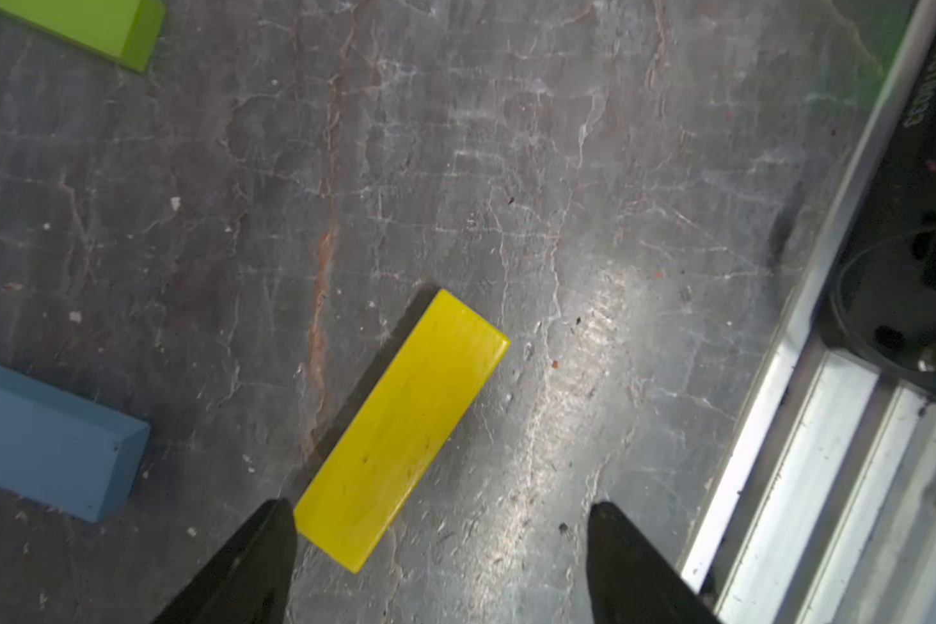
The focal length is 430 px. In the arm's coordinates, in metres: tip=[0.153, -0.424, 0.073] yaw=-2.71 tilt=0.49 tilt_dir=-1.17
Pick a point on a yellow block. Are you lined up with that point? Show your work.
Yellow block: at (402, 431)
Spot straight below the gripper: (434, 452)
Error right in the image ≈ -0.010 m
Error up in the image ≈ 0.006 m
Image right, in the arm's axes = (cos(yaw), sin(yaw)) = (cos(-2.71), sin(-2.71)) = (-0.908, -0.418)
Image up, in the arm's axes = (-sin(yaw), cos(yaw)) = (0.418, -0.908)
Move = error right × image right + error up × image up = -0.010 × (-0.908, -0.418) + 0.006 × (0.418, -0.908) = (0.012, -0.001) m
Target = tip + move = (0.153, -0.424) + (0.012, -0.001) = (0.165, -0.425) m
Distance to move = √(0.012² + (-0.001)²) = 0.012 m
Lined up (within 0.02 m)? 0.012 < 0.02, so yes
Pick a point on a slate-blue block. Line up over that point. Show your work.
Slate-blue block: at (36, 440)
Spot straight below the gripper: (434, 452)
Error right in the image ≈ -0.129 m
Error up in the image ≈ 0.004 m
Image right, in the arm's axes = (cos(yaw), sin(yaw)) = (cos(-2.71), sin(-2.71)) = (-0.908, -0.418)
Image up, in the arm's axes = (-sin(yaw), cos(yaw)) = (0.418, -0.908)
Move = error right × image right + error up × image up = -0.129 × (-0.908, -0.418) + 0.004 × (0.418, -0.908) = (0.119, 0.050) m
Target = tip + move = (0.153, -0.424) + (0.119, 0.050) = (0.272, -0.374) m
Distance to move = √(0.119² + 0.050²) = 0.129 m
Already lined up (within 0.02 m)? 0.129 ≥ 0.02, so no
